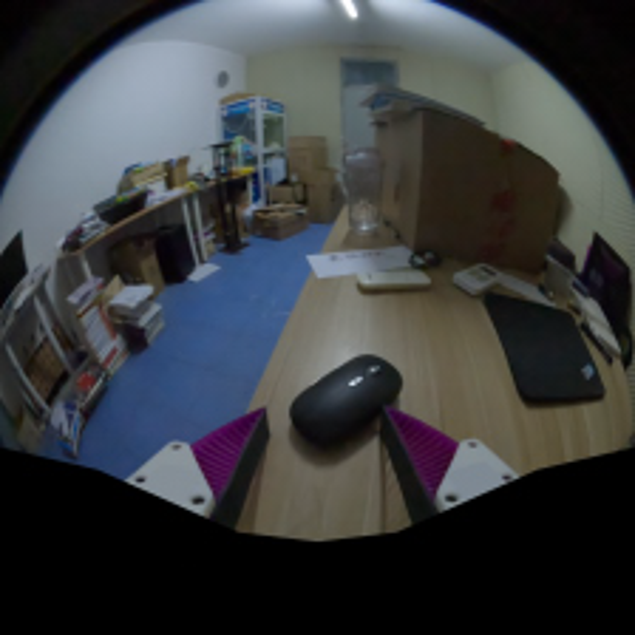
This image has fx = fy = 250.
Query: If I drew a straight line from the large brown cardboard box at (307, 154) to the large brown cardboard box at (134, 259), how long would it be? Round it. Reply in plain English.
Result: Straight line: 231 centimeters.
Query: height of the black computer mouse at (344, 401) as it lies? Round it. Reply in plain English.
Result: I'd say 3 centimeters.
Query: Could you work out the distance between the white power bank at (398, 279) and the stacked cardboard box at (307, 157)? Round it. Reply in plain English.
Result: Estimated: 297 centimeters.
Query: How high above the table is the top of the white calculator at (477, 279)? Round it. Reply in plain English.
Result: It reaches 2 centimeters.
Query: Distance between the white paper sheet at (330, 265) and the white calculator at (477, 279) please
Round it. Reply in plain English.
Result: Approximately 26 centimeters.
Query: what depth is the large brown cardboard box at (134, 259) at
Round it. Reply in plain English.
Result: Roughly 145 centimeters from the viewpoint.
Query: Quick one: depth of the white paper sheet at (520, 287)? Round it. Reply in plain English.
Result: Around 38 centimeters.
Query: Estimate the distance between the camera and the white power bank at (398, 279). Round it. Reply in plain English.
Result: About 36 centimeters.
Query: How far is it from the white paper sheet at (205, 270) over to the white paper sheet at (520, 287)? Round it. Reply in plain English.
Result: 222 centimeters or so.
